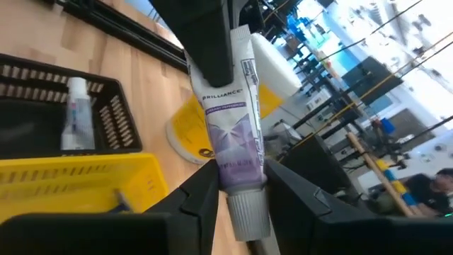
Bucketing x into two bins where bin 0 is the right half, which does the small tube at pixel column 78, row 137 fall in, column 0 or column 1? Column 1
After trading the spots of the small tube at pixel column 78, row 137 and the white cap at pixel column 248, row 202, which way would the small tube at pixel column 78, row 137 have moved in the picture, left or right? Right
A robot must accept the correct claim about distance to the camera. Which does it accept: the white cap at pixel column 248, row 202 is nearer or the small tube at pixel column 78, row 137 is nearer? The white cap is nearer
